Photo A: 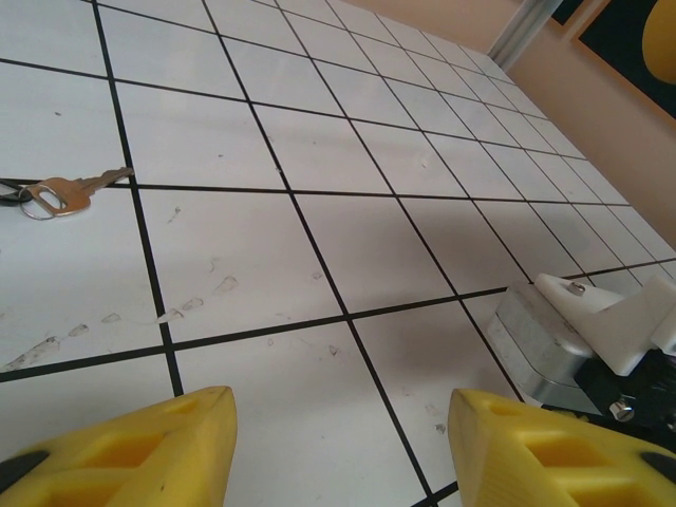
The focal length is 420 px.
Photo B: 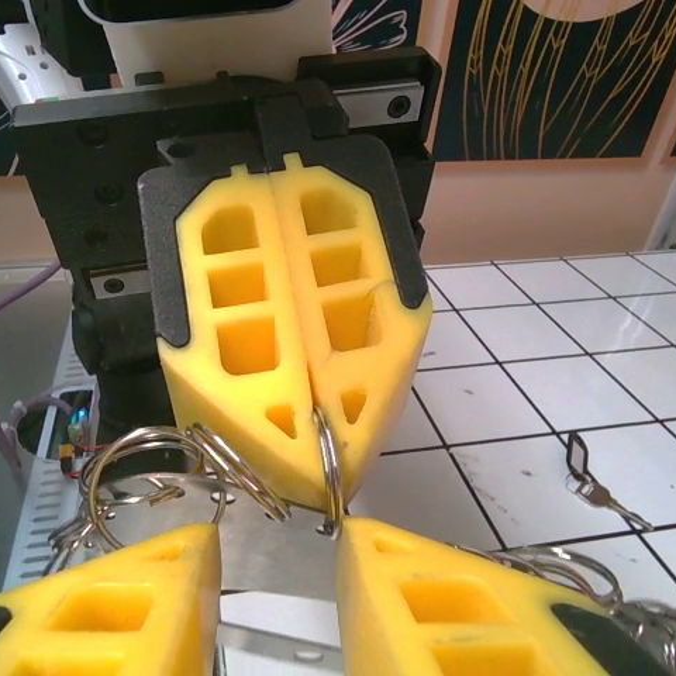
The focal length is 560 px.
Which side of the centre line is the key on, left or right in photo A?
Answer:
left
